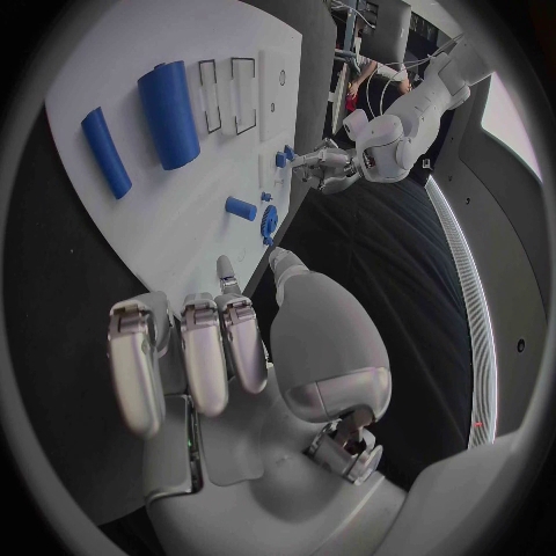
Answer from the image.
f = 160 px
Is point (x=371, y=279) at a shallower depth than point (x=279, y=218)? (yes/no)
no

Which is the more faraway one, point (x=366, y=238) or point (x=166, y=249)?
Point (x=366, y=238) sits farther back.

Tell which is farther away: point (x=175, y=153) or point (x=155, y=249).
Point (x=155, y=249) is further away.

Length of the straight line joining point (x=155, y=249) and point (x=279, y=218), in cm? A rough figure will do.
I get 35 cm.

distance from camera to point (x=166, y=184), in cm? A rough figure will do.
Looks like 11 cm.

